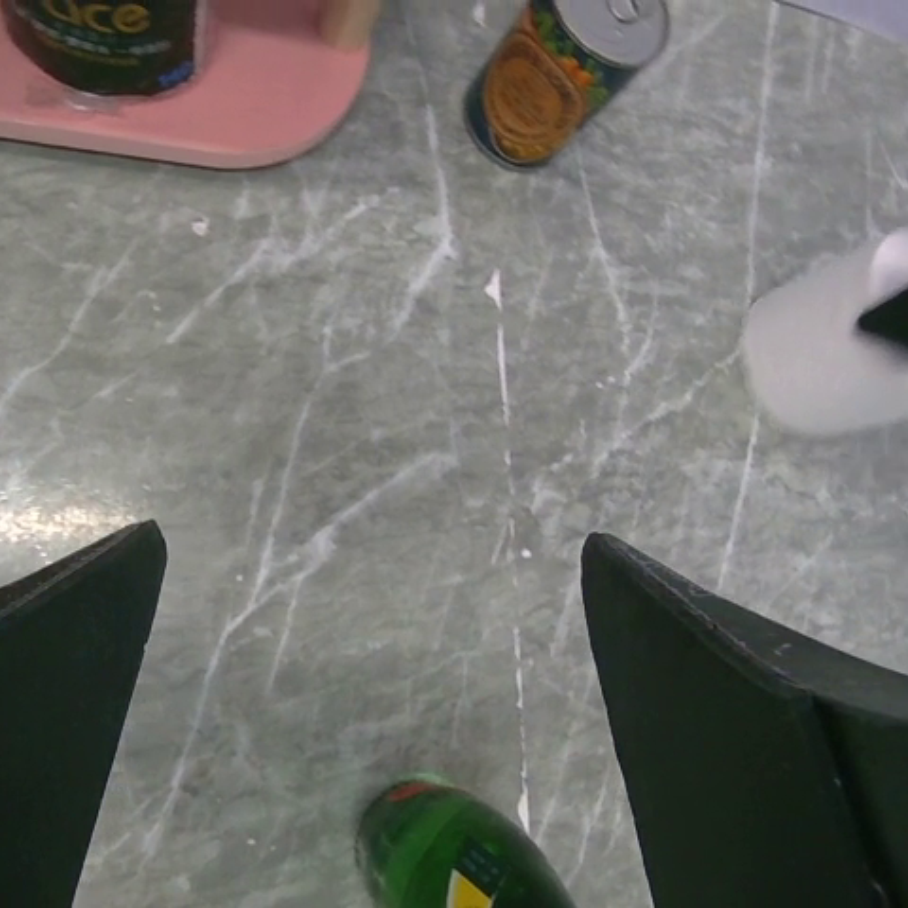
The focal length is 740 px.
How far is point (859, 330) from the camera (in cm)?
42.3
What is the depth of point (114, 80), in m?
0.35
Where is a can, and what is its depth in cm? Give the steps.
Position in the image: (142, 48)
Opposite edges: (19, 48), (205, 48)
Size in the image = 205 - 19 = 186 px
Physical size ≈ 8.4 cm
Distance = focal length · physical size / size in the image = 740 · 8.4 / 186 = 33.4 cm
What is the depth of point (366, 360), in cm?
41.9
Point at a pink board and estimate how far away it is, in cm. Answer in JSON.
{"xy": [273, 93], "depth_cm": 39.7}
